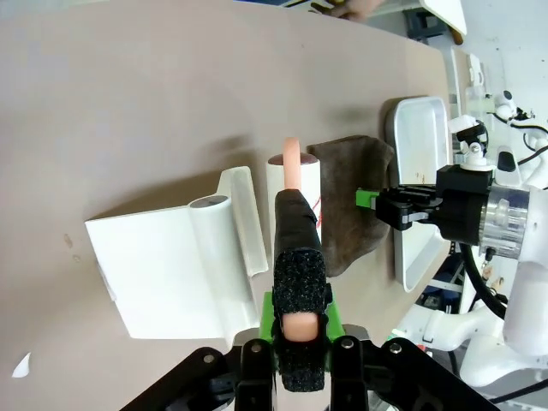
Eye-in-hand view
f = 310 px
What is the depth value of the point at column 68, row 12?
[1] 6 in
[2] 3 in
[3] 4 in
1

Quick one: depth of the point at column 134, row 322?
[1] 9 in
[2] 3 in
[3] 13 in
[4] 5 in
1

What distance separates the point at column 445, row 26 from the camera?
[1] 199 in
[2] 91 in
2

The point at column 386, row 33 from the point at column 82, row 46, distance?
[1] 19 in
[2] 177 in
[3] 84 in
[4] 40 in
1

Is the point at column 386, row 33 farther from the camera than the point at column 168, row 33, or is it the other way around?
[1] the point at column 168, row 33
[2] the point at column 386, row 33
2

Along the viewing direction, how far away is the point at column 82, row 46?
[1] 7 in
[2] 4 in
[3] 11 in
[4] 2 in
1

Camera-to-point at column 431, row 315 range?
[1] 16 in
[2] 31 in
2

